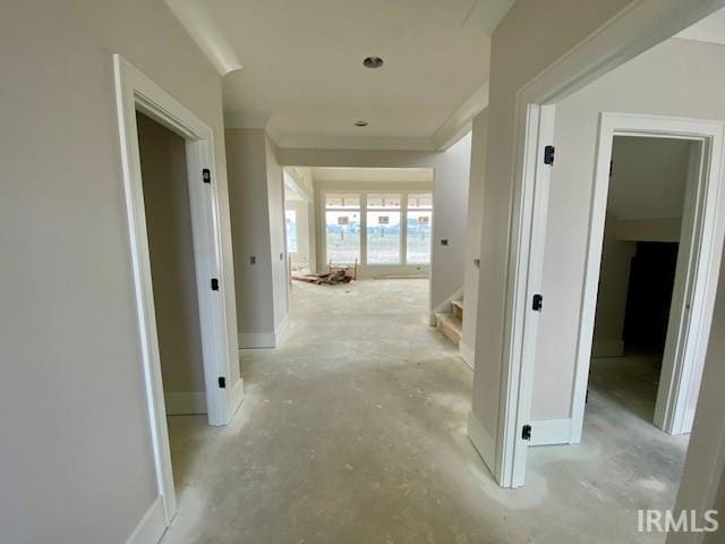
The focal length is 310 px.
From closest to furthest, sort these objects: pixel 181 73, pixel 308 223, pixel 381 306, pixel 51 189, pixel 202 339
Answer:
pixel 51 189 < pixel 181 73 < pixel 202 339 < pixel 381 306 < pixel 308 223

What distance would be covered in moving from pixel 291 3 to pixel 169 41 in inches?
25.7

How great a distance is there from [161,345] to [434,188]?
3580mm

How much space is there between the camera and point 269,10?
1.70 meters

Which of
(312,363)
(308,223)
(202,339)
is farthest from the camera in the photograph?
(308,223)

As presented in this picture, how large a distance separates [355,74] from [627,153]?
2304mm

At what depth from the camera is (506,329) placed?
61.9 inches

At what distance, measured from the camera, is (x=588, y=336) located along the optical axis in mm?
1952

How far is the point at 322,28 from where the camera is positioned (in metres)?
1.85

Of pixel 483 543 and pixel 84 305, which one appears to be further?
pixel 483 543

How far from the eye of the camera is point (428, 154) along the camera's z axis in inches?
166

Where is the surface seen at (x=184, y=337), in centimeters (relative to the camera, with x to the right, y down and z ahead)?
(-131, 48, 229)

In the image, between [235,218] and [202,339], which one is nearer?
[202,339]

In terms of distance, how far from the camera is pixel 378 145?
4.14 meters

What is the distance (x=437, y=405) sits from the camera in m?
2.48

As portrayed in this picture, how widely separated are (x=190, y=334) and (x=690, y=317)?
133 inches

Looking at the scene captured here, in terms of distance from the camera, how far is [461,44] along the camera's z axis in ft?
6.52

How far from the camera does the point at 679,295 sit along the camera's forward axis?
6.61ft

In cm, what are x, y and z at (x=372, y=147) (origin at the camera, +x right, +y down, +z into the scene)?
(13, -166, 414)

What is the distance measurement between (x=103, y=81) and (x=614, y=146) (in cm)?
342

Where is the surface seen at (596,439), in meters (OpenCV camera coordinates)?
(1.56, 1.11, 2.06)

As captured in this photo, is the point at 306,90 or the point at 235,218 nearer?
the point at 306,90

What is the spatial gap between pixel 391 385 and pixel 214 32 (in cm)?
285
